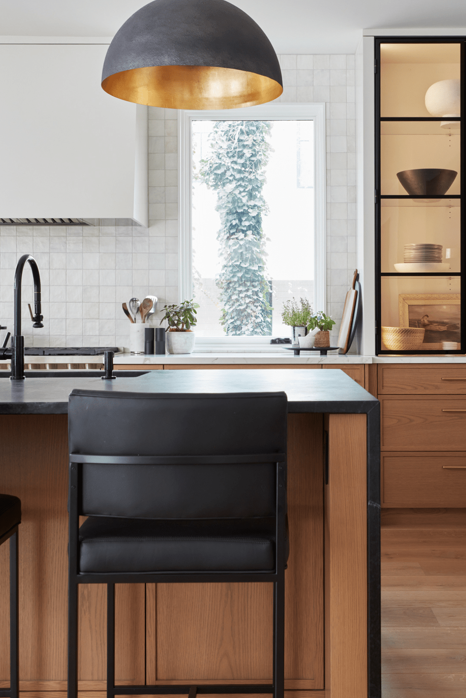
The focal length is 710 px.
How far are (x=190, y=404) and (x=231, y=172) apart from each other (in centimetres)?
332

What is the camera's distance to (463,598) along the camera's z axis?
2592 millimetres

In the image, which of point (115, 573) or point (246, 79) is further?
point (246, 79)

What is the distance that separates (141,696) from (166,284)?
284cm

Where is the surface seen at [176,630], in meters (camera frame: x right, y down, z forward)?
(-0.15, 0.75, 1.86)

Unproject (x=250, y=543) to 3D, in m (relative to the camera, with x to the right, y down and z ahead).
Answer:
(0.03, 0.37, 1.34)

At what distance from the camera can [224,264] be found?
4.39 metres

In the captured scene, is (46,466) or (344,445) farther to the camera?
(46,466)

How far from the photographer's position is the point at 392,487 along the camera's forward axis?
143 inches

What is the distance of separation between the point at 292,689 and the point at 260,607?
24cm

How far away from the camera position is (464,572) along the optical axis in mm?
2901

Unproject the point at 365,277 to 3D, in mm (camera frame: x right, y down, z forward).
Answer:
(721, -385, 3857)

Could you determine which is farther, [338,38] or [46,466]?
[338,38]

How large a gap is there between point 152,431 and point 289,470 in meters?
0.65

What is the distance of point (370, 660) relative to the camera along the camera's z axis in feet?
4.82

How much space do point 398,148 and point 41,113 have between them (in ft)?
6.41

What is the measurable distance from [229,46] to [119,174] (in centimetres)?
232

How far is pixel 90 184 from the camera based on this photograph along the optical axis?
397 cm

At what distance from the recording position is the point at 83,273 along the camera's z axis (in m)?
4.36

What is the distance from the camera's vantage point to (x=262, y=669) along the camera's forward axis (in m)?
1.84

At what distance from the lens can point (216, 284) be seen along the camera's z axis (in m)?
4.39

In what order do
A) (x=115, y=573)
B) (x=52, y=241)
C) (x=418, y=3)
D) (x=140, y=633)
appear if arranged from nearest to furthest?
1. (x=115, y=573)
2. (x=140, y=633)
3. (x=418, y=3)
4. (x=52, y=241)

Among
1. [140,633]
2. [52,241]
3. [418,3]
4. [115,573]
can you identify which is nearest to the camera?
[115,573]
